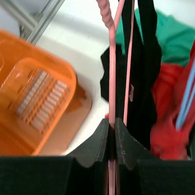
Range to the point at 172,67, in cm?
Its depth is about 46.4 centimeters.
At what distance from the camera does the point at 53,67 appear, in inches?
Roughly 24.6 inches.
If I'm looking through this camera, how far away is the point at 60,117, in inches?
Approximately 16.7 inches.
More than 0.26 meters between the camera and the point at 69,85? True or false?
True.
